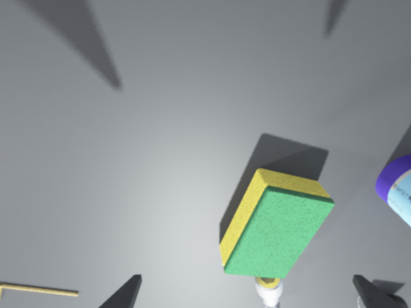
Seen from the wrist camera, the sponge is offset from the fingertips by 2.4 centimeters right.
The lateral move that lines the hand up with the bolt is 3.0 centimeters right.
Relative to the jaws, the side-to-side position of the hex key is 16.7 centimeters left.
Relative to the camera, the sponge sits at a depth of 18.8 centimeters.
